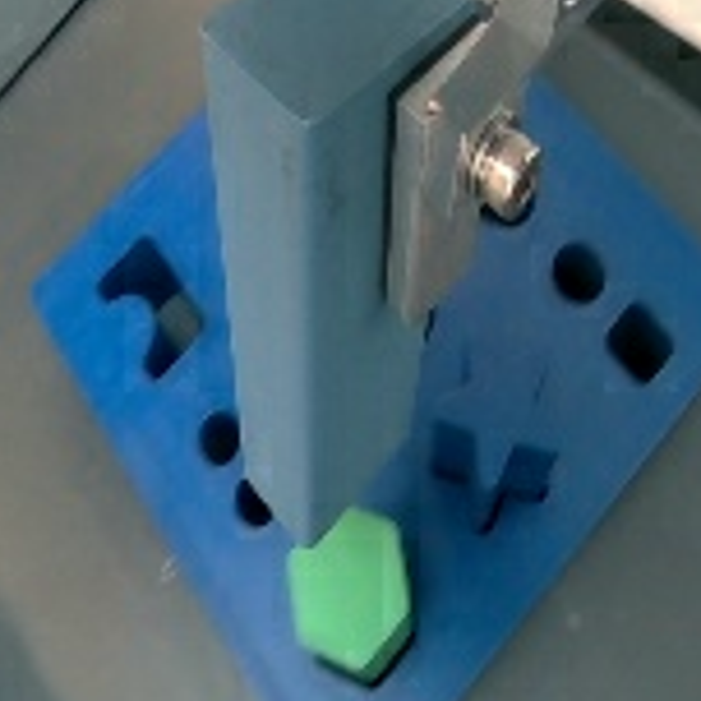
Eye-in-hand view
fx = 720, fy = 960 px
Input: Find the distance between the surface at (463, 311) and the camera.
A. 17.8 in
B. 12.2 in
C. 26.1 in
D. 38.2 in
Output: B
Input: Which has more distance from the camera: the surface at (348, 117) or the surface at (145, 117)?
A. the surface at (145, 117)
B. the surface at (348, 117)
Output: A
Input: From the camera's point of view, is the surface at (191, 555) more than 7 in away?
A. Yes
B. No
Output: A
Input: What is the depth value of the surface at (62, 431)?
A. 14.4 in
B. 58.7 in
C. 118.4 in
D. 29.1 in
Output: A
Input: How long would a straight line from the surface at (191, 555) to the surface at (463, 311) be?
A. 2.9 in
B. 5.4 in
C. 9.8 in
Output: B
Input: How far from the camera would you say the surface at (546, 219) is?
A. 1.3 in
B. 5.9 in
C. 2.8 in
D. 12.5 in
Output: D
